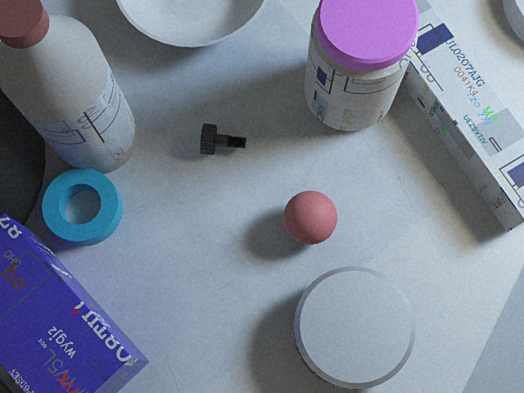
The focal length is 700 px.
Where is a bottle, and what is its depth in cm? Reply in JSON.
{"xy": [65, 87], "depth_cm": 42.0}
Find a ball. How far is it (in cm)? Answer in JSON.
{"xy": [309, 217], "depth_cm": 50.3}
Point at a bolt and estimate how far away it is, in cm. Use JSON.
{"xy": [218, 140], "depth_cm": 54.4}
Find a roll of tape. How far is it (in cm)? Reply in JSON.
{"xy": [67, 191], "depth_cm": 53.6}
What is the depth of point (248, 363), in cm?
51.6
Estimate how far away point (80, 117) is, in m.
0.45
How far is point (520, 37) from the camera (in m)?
0.58
